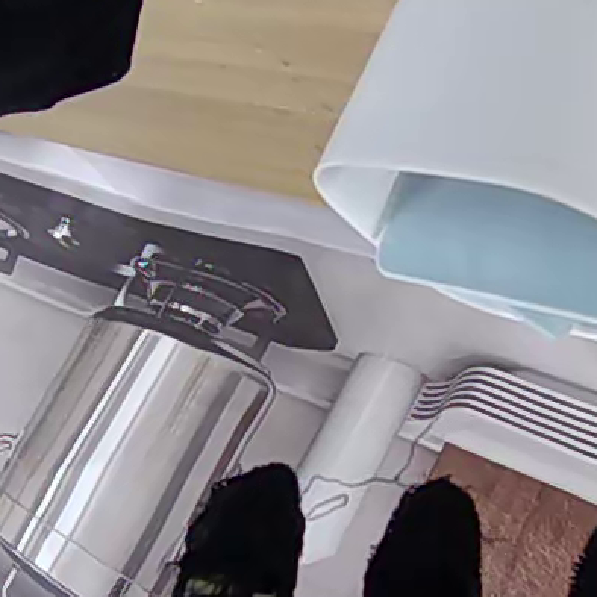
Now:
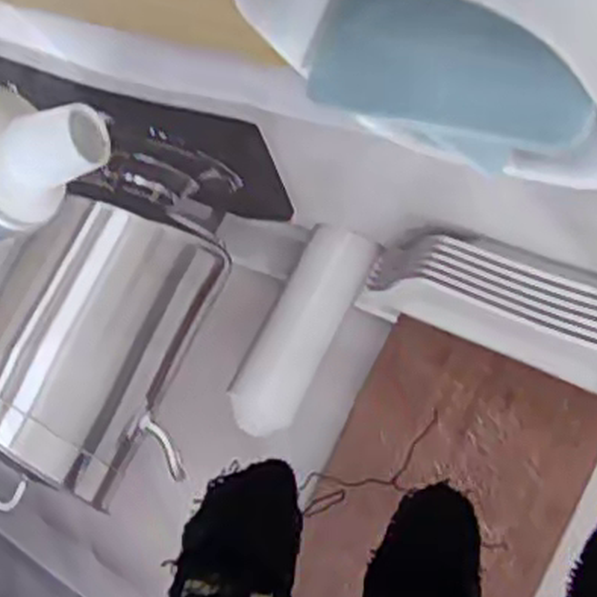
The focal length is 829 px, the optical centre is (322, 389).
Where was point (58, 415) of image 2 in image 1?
[99, 540]
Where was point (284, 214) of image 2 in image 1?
[327, 344]
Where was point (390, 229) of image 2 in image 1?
[433, 359]
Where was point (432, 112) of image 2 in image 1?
[502, 285]
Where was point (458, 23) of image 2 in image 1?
[526, 202]
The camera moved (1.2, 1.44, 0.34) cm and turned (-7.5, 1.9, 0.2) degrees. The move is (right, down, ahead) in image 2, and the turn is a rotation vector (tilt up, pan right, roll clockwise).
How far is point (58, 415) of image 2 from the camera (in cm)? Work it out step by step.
Same point in image 1: (99, 540)
Lens distortion: small
Corrected for the turn = (99, 540) rotated by (7.5, -1.9, -0.2) degrees = (73, 432)
Parallax in y = 432 - 415 = 17 px
Pixels from centre = 432 - 389 = 43 px
Depth = (focal length * move down - pixels from centre * move ahead) / parallax = (829 * 1.44 - 43 * 0.34) / 17 = (1193.76 - 14.62) / 17 = 1179.14 / 17 = 69.4 cm
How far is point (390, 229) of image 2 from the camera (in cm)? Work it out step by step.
Same point in image 1: (433, 359)
Lens distortion: small
Corrected for the turn = (433, 359) rotated by (7.5, -1.9, -0.2) degrees = (406, 249)
Parallax in y = 249 - 229 = 20 px
Pixels from centre = 249 - 389 = -140 px
Depth = (focal length * move down - pixels from centre * move ahead) / parallax = (829 * 1.44 - (-140) * 0.34) / 20 = (1193.76 - (-47.6)) / 20 = 1241.36 / 20 = 62.1 cm
